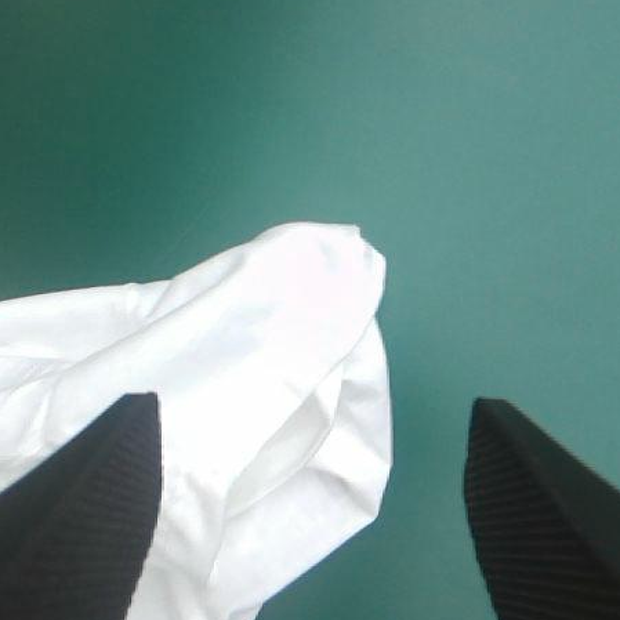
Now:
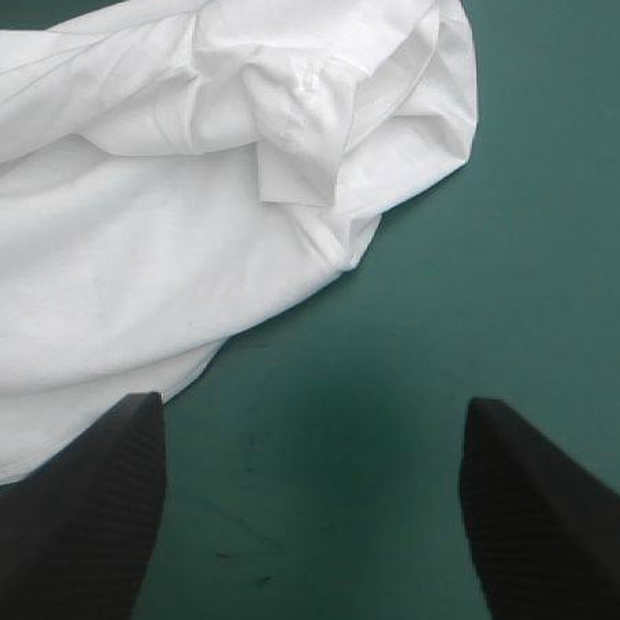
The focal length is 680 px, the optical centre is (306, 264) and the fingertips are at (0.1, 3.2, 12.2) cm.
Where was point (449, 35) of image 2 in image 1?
[355, 388]
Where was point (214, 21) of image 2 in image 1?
[70, 405]
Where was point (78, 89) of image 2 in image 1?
out of view
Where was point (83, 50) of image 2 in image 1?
out of view
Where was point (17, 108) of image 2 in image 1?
out of view
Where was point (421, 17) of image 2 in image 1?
[319, 382]
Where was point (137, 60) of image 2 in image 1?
out of view
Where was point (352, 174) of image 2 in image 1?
[242, 535]
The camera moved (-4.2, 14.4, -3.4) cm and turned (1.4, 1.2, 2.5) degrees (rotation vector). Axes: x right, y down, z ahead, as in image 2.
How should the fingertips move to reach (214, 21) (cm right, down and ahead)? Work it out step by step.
Same point in image 1: (70, 405)
Lens distortion: small
Corrected for the turn = (70, 405) rotated by (-1.4, -1.2, -2.5) degrees = (59, 434)
Parallax in y = 434 − 21 = 413 px
Pixels from centre = 434 − 264 = 170 px
Depth = (focal length × move down − pixels from centre × move ahead) / parallax = (680 × 14.4 − 170 × (-3.4)) / 413 = (9792 − (-578)) / 413 = 10370 / 413 = 25.1 cm
Right of the camera = (x − centre x) × depth / focal length = (214 − 306) × 25.1 / 680 = -3.4 cm
Down from the camera = (y − centre y) × depth / focal length = (21 − 264) × 25.1 / 680 = -9.0 cm
Offset = (right, down, depth) − fingertips = (-3.4, -9.0, 25.1) − (0.1, 3.2, 12.2) = (-3.5, -12.2, 12.9) cm
Is that point where the fingertips would close? no
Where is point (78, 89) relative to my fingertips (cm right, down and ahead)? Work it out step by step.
Same point in image 1: out of view, so can't triangulate
Depth ≈ 27.0 cm
Right of the camera = (x − centre x) × depth / focal length = (78 − 306) × 27.0 / 680 = -9.1 cm
Down from the camera = (y − centre y) × depth / focal length = (89 − 264) × 27.0 / 680 = -6.9 cm
Offset = (right, down, depth) − fingertips = (-9.1, -6.9, 27.0) − (0.1, 3.2, 12.2) = (-9.2, -10.1, 14.8) cm
Is that point where the fingertips would close? no
